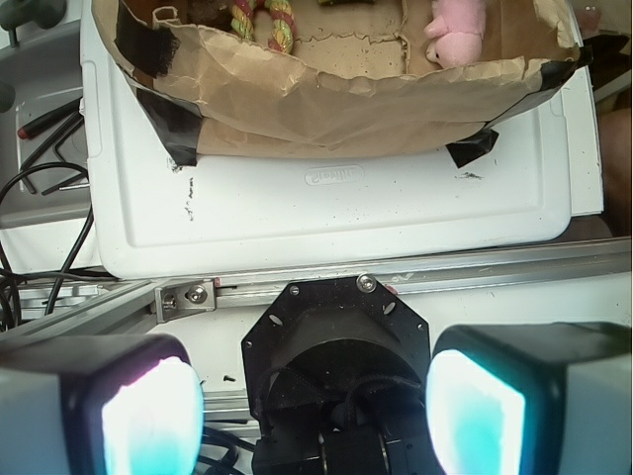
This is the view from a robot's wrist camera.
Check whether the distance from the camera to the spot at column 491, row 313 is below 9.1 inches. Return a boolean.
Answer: false
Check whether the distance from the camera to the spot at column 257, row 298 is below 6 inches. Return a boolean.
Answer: false
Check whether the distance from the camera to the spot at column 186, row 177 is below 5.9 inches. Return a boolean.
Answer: false
